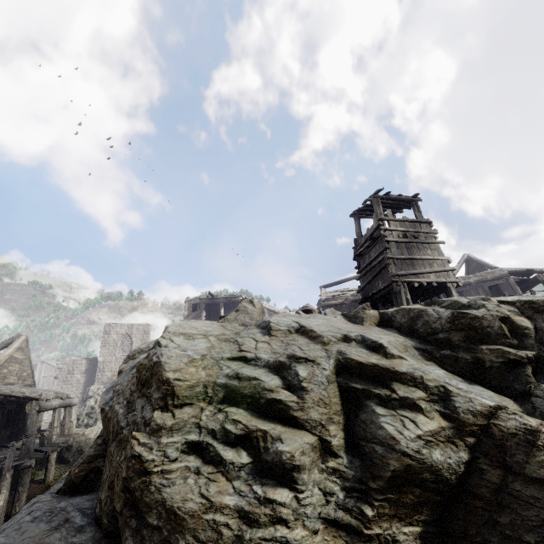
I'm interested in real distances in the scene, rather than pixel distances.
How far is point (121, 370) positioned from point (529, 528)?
26.9 feet

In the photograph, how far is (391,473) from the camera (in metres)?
3.56

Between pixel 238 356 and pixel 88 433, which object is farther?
pixel 88 433

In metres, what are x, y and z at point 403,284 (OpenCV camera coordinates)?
(6.57, 0.62, 13.60)

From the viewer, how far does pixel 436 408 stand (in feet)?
13.3

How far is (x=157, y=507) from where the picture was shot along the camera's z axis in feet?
11.2

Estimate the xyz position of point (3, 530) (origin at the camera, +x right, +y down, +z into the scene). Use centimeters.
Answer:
(-455, 439, 462)

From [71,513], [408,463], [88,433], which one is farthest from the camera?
[88,433]

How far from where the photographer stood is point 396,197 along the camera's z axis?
52.7 ft

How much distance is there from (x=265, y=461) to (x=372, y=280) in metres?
13.6

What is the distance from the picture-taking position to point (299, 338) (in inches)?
205

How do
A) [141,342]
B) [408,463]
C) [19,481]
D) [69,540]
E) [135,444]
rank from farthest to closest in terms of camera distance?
[141,342]
[19,481]
[69,540]
[135,444]
[408,463]

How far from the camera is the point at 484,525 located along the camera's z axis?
12.1 ft

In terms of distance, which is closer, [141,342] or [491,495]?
[491,495]

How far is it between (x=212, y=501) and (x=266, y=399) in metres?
1.36

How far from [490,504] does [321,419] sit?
2.48 meters

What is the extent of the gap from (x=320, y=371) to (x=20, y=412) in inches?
829

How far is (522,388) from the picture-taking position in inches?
172

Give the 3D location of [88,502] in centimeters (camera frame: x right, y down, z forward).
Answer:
(-344, 433, 511)

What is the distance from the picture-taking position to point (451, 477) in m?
3.77

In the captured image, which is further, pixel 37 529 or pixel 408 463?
pixel 37 529

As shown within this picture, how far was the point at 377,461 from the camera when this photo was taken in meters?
3.72

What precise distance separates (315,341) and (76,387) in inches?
1693
